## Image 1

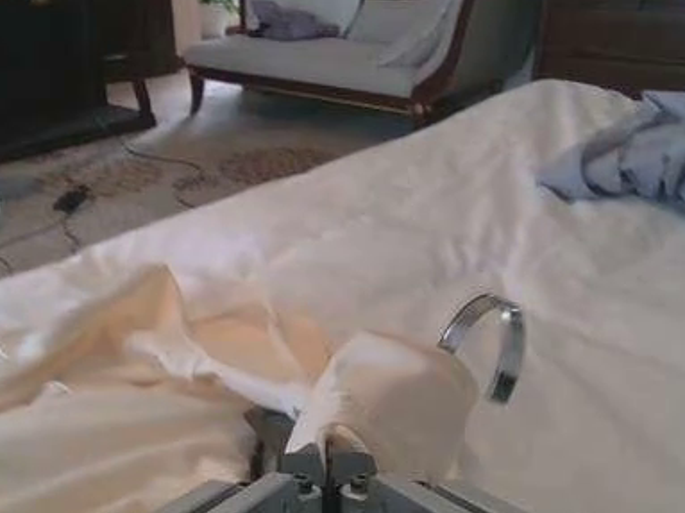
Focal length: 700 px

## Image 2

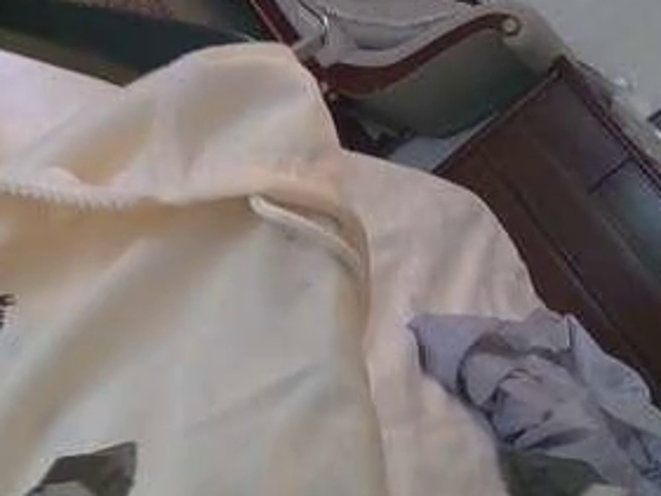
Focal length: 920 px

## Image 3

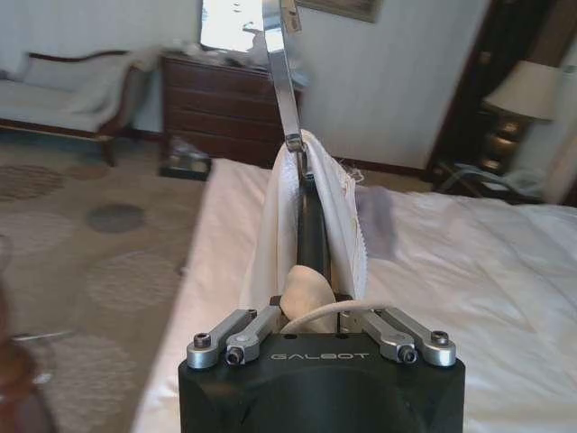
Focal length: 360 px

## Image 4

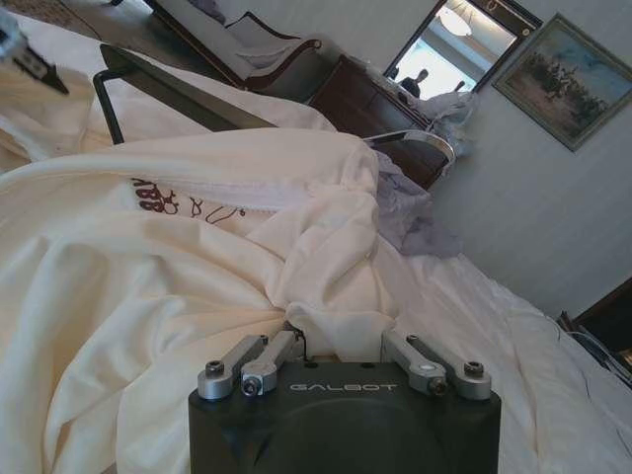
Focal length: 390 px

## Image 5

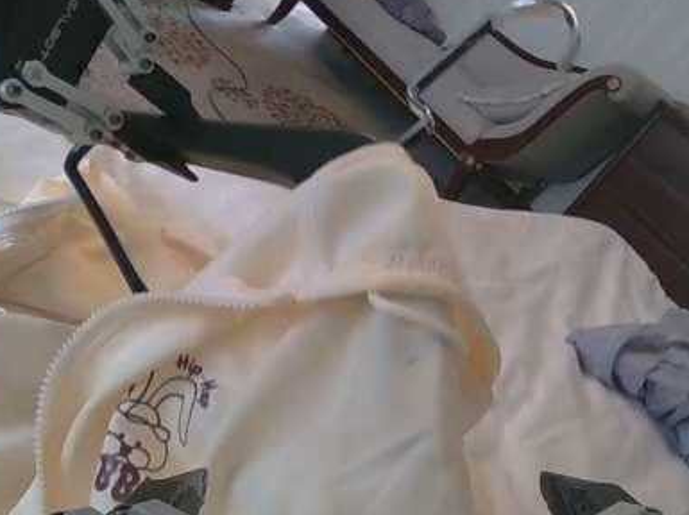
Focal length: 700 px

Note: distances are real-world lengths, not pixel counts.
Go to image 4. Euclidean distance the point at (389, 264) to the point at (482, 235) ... 2.60 meters.
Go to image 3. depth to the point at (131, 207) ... 2.36 meters.
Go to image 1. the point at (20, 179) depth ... 2.87 meters.
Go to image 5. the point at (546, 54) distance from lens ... 3.52 meters.
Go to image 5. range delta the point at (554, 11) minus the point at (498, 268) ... 2.54 meters.
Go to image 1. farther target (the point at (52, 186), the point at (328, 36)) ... The point at (328, 36).
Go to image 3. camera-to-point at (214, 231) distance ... 1.21 meters.
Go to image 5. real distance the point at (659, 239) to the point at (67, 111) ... 2.75 meters.
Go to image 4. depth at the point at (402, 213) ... 1.00 meters.
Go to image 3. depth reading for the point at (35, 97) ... 2.70 meters.
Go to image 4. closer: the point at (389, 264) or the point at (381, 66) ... The point at (389, 264).
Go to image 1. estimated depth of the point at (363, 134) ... 3.54 meters.
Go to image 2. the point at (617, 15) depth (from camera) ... 3.29 meters.
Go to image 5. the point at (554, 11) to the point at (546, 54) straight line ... 0.20 meters.
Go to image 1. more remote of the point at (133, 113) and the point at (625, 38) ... The point at (133, 113).
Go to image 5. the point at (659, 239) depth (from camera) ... 2.74 meters.
